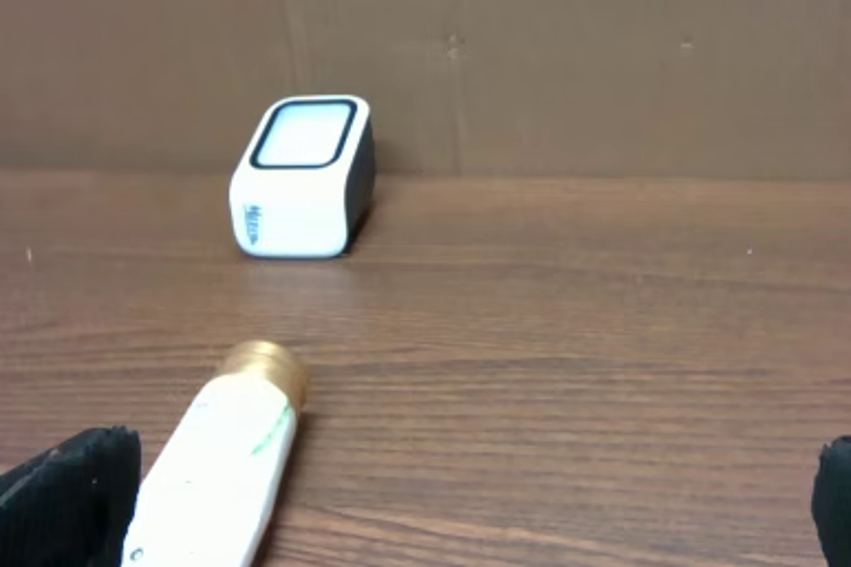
Input: How should the TCP move, along its own three axes, to reach the white tube at pixel (214, 475) (inches)? Format: JSON Positive means right and down and forward.
Output: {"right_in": -4.4, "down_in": 6.1, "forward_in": 6.0}
Input: does the gripper need to shift left to line up with the white barcode scanner at pixel (303, 177)
Format: JSON
Output: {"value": true}
Input: would 29 inches of forward travel leave the gripper short of the white barcode scanner at pixel (303, 177)
Format: JSON
Output: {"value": false}
